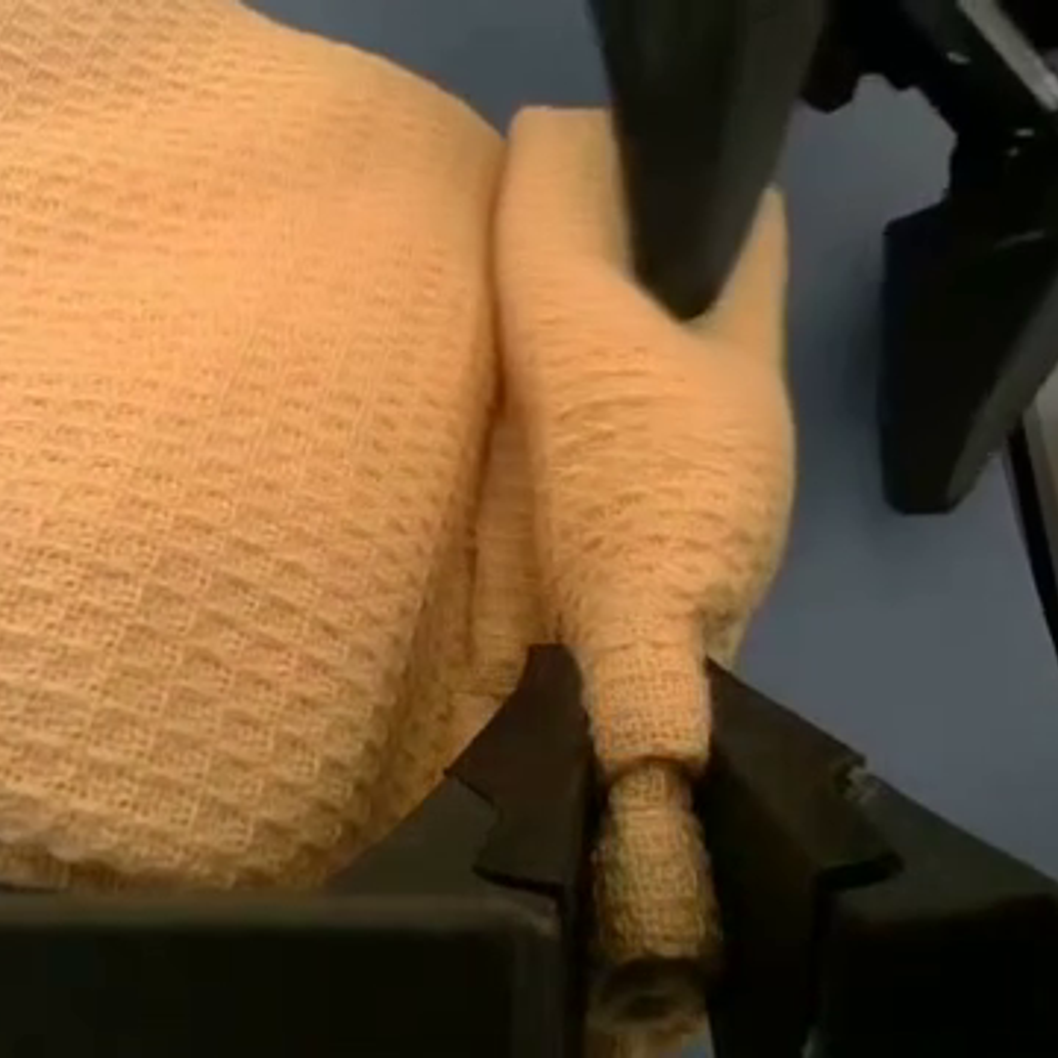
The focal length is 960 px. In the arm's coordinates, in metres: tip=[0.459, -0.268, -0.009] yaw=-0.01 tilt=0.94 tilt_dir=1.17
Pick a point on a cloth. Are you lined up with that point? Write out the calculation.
Cloth: at (154, 409)
Spot straight below the gripper: (613, 704)
Gap right in the picture ~ -0.055 m
Gap up in the picture ~ 0.021 m
Picture right, in the arm's axes = (cos(yaw), sin(yaw)) = (cos(-0.01), sin(-0.01)) = (1.000, -0.010)
Picture up, in the arm's axes = (-sin(yaw), cos(yaw)) = (0.010, 1.000)
Move = gap right * picture right + gap up * picture up = -0.055 * (1.000, -0.010) + 0.021 * (0.010, 1.000) = (-0.055, 0.022) m
Goal = tip + move = (0.459, -0.268) + (-0.055, 0.022) = (0.404, -0.246) m
Length of the move = sqrt((-0.055)**2 + 0.022**2) = 0.059 m
Lined up (within 0.02 m)? 0.059 >= 0.02, so no
